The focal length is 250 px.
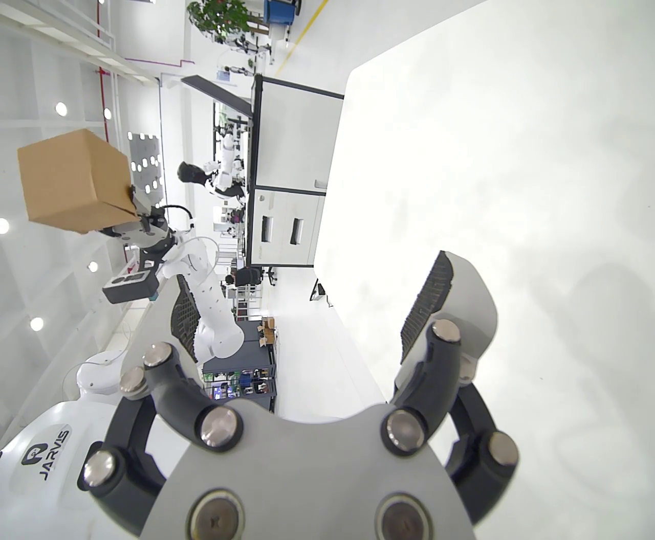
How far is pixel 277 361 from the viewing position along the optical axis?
4720 millimetres

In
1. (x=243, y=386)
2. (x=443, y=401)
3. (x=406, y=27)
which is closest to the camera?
(x=443, y=401)

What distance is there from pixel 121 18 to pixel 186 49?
1528mm

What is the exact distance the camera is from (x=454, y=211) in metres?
0.315

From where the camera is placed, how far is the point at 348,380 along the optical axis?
210.6cm

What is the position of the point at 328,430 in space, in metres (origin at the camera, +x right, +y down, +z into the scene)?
(0.003, 0.040, 0.058)

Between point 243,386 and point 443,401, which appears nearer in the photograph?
point 443,401

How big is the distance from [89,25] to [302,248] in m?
7.368

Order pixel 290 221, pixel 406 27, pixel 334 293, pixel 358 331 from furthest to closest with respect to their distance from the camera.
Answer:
pixel 406 27 → pixel 290 221 → pixel 334 293 → pixel 358 331

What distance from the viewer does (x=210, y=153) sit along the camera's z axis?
5.904 meters

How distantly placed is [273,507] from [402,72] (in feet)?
1.839

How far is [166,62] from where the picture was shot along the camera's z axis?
212.21 inches

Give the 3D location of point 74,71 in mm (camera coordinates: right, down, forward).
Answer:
(-4955, -4002, 4574)

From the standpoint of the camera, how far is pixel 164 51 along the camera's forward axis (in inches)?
207.98

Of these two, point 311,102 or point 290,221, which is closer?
point 311,102

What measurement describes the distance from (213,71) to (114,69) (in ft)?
6.885

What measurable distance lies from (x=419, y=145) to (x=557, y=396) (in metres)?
0.359

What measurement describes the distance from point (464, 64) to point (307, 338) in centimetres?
317.7

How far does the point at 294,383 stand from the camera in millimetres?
3617

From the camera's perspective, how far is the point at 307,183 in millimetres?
992

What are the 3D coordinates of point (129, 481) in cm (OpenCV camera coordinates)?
(-4.5, 5.3, 5.6)

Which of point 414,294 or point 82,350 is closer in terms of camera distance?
point 414,294

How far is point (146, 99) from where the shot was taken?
5.542 metres
